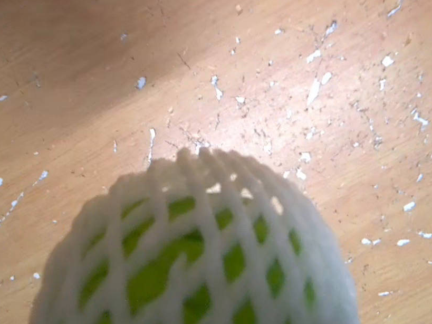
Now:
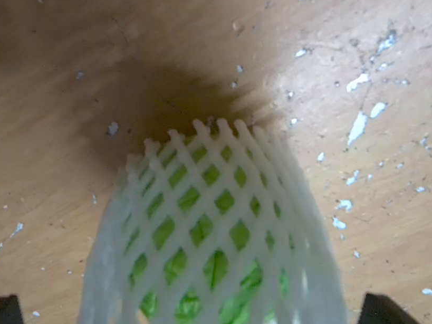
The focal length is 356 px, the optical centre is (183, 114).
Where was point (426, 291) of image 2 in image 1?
[365, 241]
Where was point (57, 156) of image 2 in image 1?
[91, 106]
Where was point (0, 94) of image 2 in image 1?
[58, 48]
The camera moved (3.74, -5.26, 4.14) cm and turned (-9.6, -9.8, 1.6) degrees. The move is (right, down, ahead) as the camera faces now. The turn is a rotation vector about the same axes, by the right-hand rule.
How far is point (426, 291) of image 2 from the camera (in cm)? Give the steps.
Same point in image 1: (365, 241)
Lens distortion: small, but non-square pixels can throw off triangulation
Estimated depth: about 19.9 cm
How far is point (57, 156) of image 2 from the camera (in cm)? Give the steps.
Same point in image 1: (91, 106)
Lens distortion: small
Corrected for the turn = (91, 106) rotated by (9.6, 9.8, -1.6) degrees = (152, 48)
Parallax in y = 48 - 156 = -108 px
Pixels from centre = 48 - 114 = -66 px
Depth = (focal length * move down - pixels from centre * move ahead) / parallax = (356 * (-5.26) - (-66) * 4.14) / (-108) = (-1872.56 - (-273.24)) / (-108) = -1599.32 / (-108) = 14.8 cm
